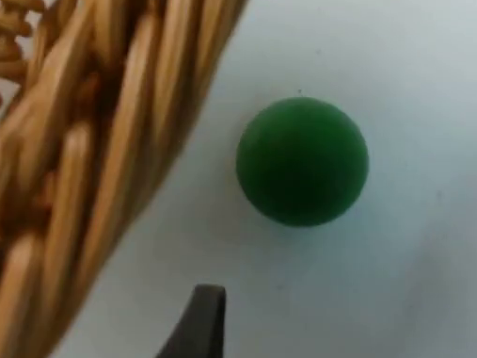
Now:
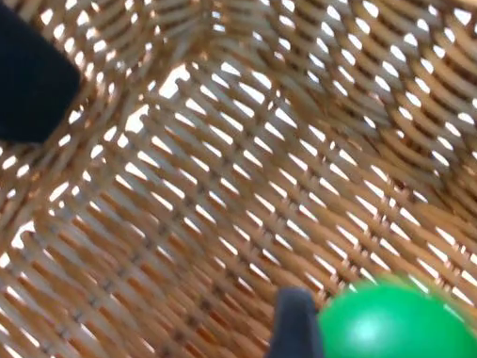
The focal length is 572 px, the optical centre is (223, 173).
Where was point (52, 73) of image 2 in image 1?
out of view
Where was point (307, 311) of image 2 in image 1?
on the gripper
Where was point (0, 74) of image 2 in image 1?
out of view
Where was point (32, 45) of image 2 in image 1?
out of view
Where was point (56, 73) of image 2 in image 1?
out of view
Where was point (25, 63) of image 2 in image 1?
out of view
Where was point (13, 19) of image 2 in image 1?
out of view
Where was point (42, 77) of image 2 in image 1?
out of view
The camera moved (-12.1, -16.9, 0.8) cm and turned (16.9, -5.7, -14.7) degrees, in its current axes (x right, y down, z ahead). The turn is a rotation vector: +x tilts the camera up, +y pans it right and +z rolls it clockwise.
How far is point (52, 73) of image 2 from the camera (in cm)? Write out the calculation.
In image 1: out of view, so can't triangulate
Estimated depth ~ 14.9 cm
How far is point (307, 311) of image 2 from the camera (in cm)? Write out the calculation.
In image 1: it moves with the camera, so can't triangulate
Estimated depth ~ 10.7 cm
